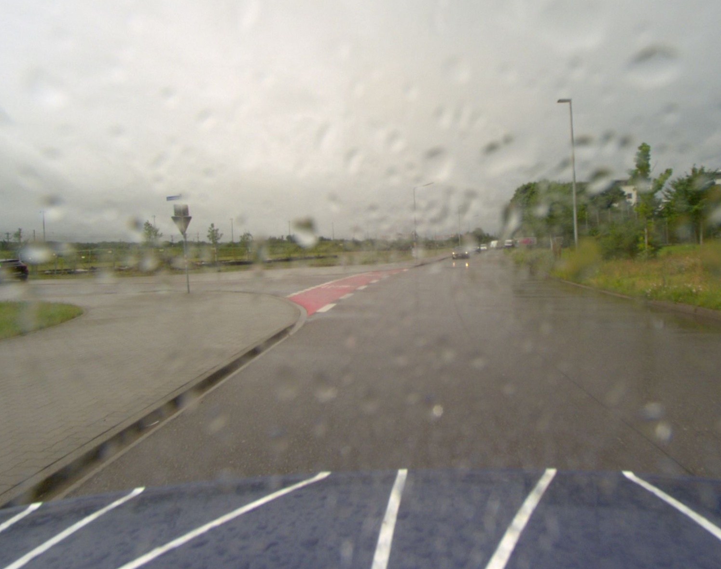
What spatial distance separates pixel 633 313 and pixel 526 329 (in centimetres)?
541

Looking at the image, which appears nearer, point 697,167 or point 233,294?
point 233,294

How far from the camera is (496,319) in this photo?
381 inches

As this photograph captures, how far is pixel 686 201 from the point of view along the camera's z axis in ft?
76.9

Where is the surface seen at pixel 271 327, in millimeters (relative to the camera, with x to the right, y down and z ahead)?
(-1875, 892, 9870)

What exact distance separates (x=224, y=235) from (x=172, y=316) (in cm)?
5562

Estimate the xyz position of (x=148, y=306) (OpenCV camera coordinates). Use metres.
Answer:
(-6.40, 0.62, 14.33)

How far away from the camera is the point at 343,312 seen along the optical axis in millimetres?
11655

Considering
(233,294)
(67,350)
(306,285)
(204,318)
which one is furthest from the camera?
(306,285)

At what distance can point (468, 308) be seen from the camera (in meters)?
11.5

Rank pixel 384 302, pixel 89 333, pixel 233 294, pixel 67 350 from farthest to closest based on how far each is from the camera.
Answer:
pixel 233 294 → pixel 384 302 → pixel 89 333 → pixel 67 350

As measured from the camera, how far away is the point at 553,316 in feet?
32.8

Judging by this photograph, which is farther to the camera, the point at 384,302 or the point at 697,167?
the point at 697,167

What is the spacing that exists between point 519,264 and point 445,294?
66.4 feet

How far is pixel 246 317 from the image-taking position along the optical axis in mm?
11287

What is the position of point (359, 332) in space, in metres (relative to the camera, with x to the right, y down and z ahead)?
(0.02, 0.94, 9.03)

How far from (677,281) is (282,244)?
29.3m

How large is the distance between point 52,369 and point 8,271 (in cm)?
3170

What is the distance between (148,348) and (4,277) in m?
31.3

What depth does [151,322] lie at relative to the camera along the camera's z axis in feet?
35.2

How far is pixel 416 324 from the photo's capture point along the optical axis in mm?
9541

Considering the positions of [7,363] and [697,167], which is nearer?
[7,363]

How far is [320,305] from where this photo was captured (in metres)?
13.5
